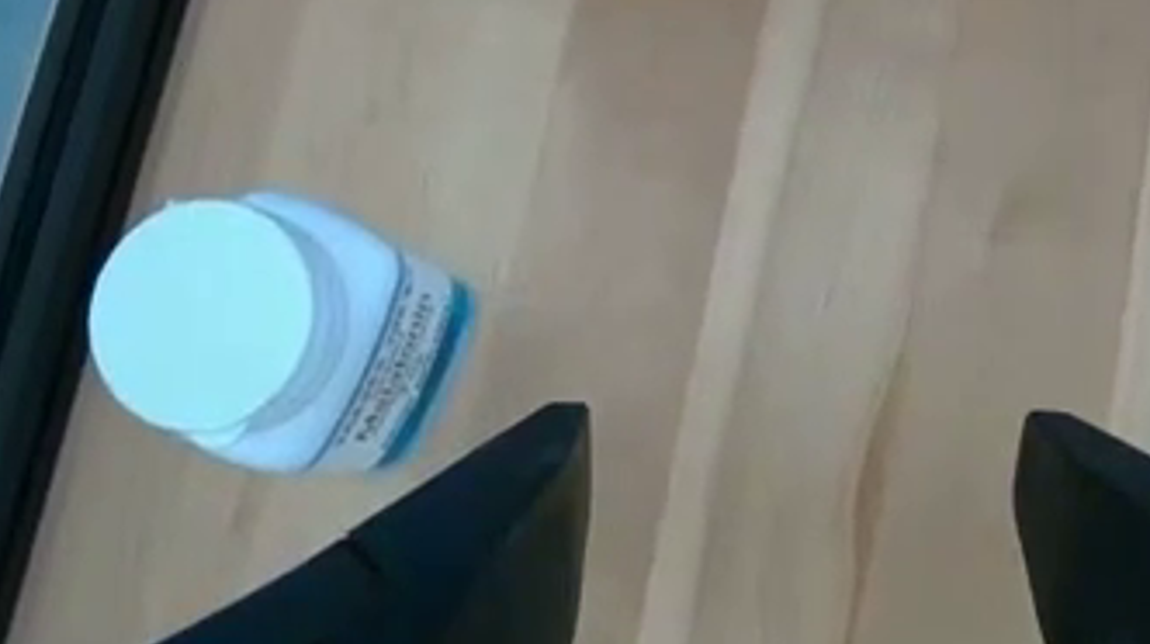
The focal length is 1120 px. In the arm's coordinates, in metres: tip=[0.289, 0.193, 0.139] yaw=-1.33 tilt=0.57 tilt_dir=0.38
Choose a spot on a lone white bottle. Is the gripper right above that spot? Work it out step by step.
Lone white bottle: pixel (254, 330)
Spot straight below the gripper: (814, 489)
Offset right in the picture ≈ -0.091 m
Offset up in the picture ≈ 0.024 m
Picture right, in the arm's axes = (cos(yaw), sin(yaw)) = (cos(-1.33), sin(-1.33)) = (0.238, -0.971)
Picture up, in the arm's axes = (-sin(yaw), cos(yaw)) = (0.971, 0.238)
Move = offset right × picture right + offset up × picture up = -0.091 × (0.238, -0.971) + 0.024 × (0.971, 0.238) = (0.002, 0.094) m
New position = tip + move = (0.289, 0.193) + (0.002, 0.094) = (0.291, 0.287) m
Length of the move = √(0.002² + 0.094²) = 0.094 m
Lined up (within 0.02 m)? 0.094 ≥ 0.02, so no
